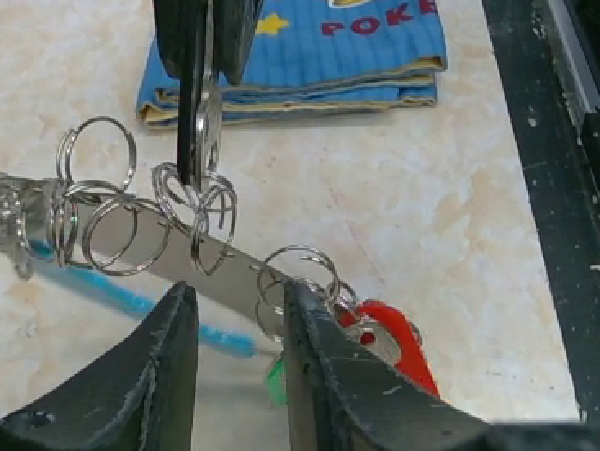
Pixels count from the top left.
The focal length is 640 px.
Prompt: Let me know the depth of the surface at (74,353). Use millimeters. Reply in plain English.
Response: Along the camera's viewing axis, the surface at (74,353) is 319 millimeters out.

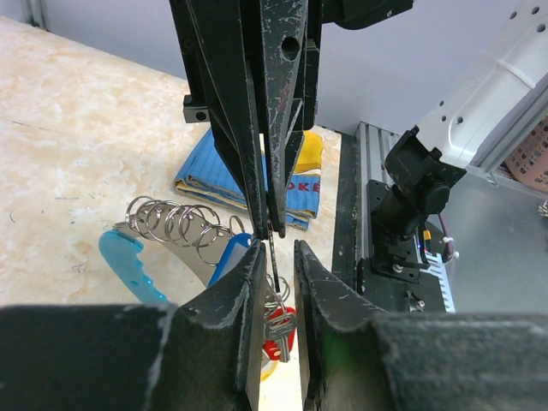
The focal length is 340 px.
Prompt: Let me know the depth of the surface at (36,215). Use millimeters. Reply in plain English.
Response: Along the camera's viewing axis, the surface at (36,215) is 363 millimeters out.

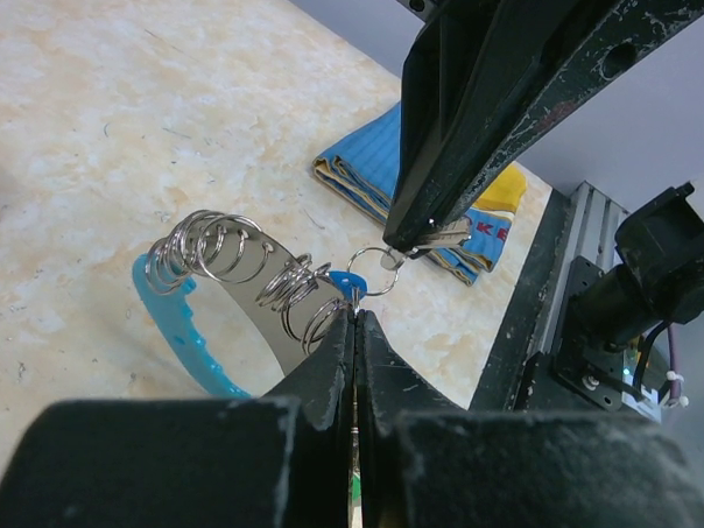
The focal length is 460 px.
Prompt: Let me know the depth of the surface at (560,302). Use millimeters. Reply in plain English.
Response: Along the camera's viewing axis, the surface at (560,302) is 464 millimeters out.

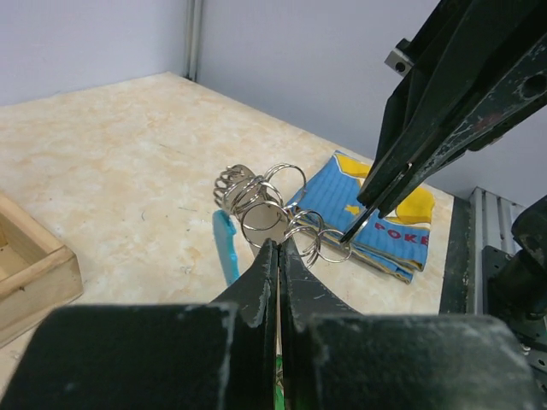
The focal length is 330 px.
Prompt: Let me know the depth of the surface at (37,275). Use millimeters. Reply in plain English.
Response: Along the camera's viewing axis, the surface at (37,275) is 256 millimeters out.

